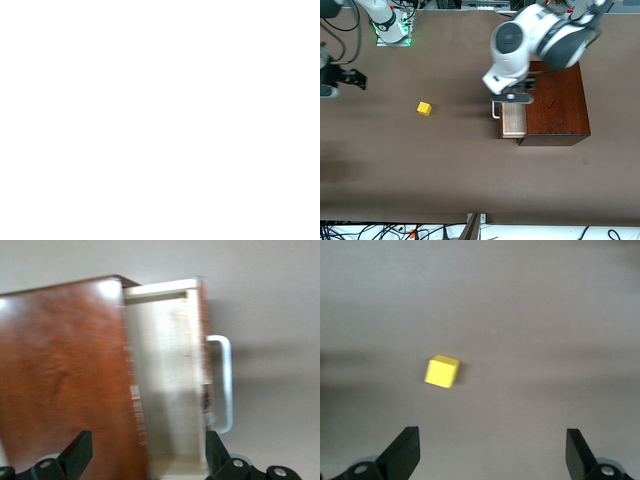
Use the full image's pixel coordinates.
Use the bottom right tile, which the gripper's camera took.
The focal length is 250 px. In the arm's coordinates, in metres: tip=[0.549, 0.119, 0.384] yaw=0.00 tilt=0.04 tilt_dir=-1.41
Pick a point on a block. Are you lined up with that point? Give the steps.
Block: at (441, 371)
Where the gripper would land: (503, 342)
Error right in the image ≈ -0.127 m
Error up in the image ≈ -0.050 m
Image right, in the arm's axes = (cos(yaw), sin(yaw)) = (cos(0.00), sin(0.00)) = (1.000, 0.000)
Image up, in the arm's axes = (-sin(yaw), cos(yaw)) = (0.000, 1.000)
Move = error right × image right + error up × image up = -0.127 × (1.000, 0.000) + (-0.050) × (0.000, 1.000) = (-0.127, -0.050) m
Goal = tip + move = (0.549, 0.119) + (-0.127, -0.050) = (0.422, 0.069) m
Length of the move = √((-0.127)² + (-0.050)²) = 0.136 m
Lined up (within 0.02 m)? 0.136 ≥ 0.02, so no
